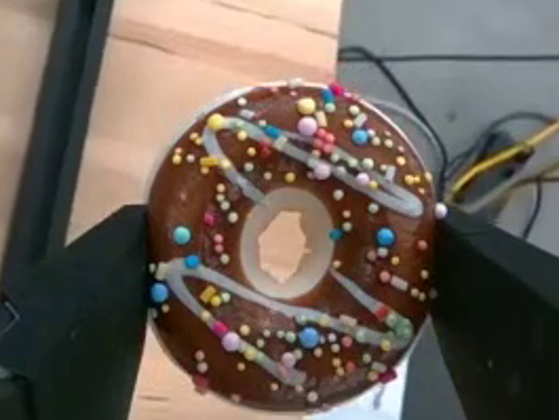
### Determine the physical width of the brown donut. Report lengths in inches.
I'd put it at 1.6 inches.

### please estimate depth for the brown donut
Report lengths in inches.
Somewhere near 3.8 inches.

